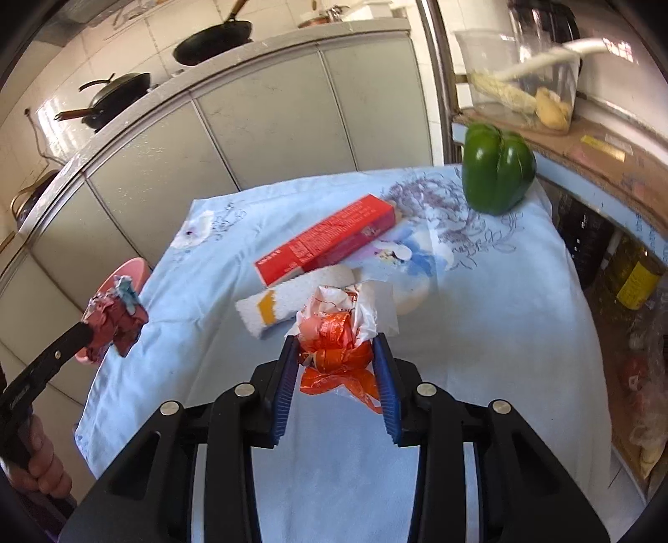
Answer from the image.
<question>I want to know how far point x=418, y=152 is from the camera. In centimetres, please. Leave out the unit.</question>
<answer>92.7</answer>
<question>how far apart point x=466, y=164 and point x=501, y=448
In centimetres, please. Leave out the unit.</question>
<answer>22.4</answer>
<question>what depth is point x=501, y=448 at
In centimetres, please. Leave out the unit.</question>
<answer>4.6</answer>
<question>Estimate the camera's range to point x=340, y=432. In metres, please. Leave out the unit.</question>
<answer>0.135</answer>
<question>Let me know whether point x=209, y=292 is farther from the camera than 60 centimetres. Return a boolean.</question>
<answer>False</answer>
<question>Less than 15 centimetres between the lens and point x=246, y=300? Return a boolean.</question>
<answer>False</answer>
